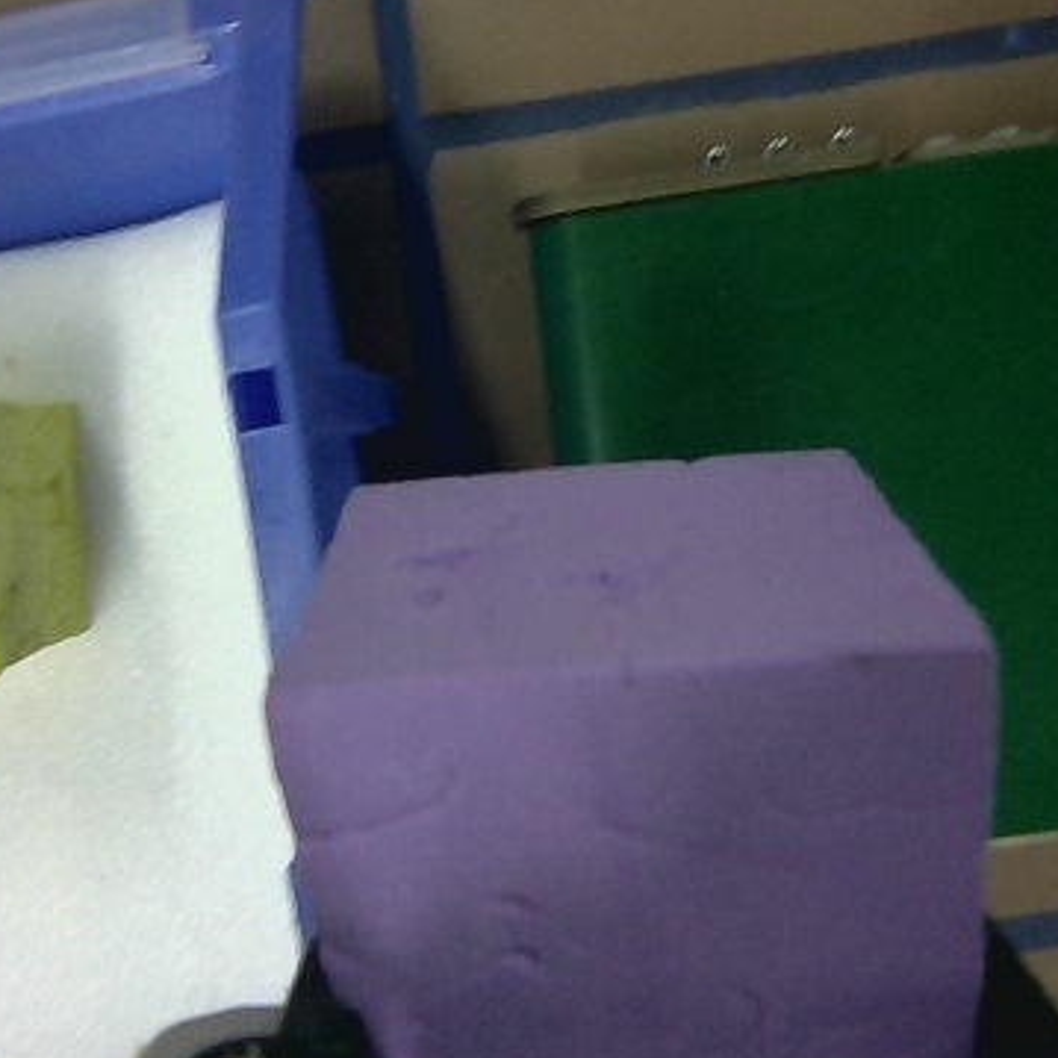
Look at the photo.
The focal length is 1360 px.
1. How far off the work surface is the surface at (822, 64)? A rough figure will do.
Roughly 0.00 meters
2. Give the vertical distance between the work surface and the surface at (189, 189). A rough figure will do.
Roughly 0.03 meters
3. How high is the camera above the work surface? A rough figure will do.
Roughly 0.37 meters
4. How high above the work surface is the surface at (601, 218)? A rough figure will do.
Roughly 0.07 meters
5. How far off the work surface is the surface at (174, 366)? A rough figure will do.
Roughly 0.03 meters
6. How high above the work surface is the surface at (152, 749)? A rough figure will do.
Roughly 0.03 meters
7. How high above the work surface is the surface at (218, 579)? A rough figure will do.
Roughly 0.03 meters
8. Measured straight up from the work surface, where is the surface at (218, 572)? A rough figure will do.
Roughly 0.03 meters
